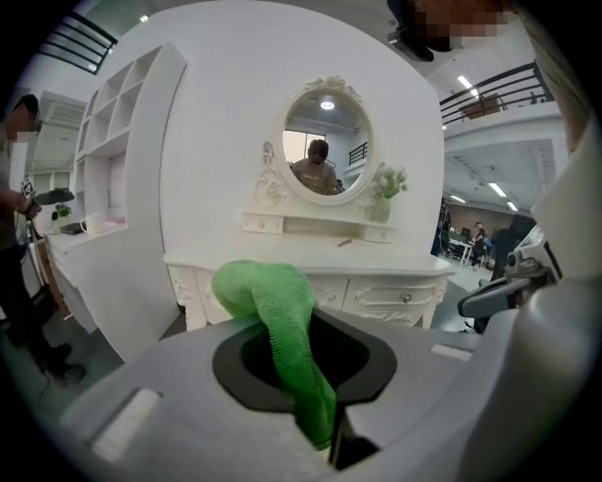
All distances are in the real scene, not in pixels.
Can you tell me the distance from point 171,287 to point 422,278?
4.687ft

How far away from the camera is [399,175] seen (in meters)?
0.59

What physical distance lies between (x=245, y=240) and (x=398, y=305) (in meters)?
0.56

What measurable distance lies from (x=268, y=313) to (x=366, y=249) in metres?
0.50

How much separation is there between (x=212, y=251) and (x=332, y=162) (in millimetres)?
695

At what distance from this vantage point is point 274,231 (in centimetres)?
58.6

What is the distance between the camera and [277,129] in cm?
58.5

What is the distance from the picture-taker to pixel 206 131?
0.58 metres

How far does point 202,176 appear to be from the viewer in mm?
640

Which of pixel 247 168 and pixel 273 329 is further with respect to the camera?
pixel 247 168

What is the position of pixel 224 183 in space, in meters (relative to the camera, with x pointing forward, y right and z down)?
(0.651, -0.392, -0.284)

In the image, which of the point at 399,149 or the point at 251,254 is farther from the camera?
the point at 399,149

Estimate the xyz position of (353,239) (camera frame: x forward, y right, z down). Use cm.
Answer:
(63.0, 24.1, 0.6)

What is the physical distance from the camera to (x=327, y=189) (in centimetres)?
70.8

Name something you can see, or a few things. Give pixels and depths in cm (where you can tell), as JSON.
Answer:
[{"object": "oval mirror", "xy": [325, 141]}, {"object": "white dressing table", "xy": [310, 273], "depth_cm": 32.6}, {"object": "cloth", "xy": [283, 319], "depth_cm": 7.4}]

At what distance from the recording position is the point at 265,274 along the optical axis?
0.308 feet

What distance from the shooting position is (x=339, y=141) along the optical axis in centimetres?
67.2
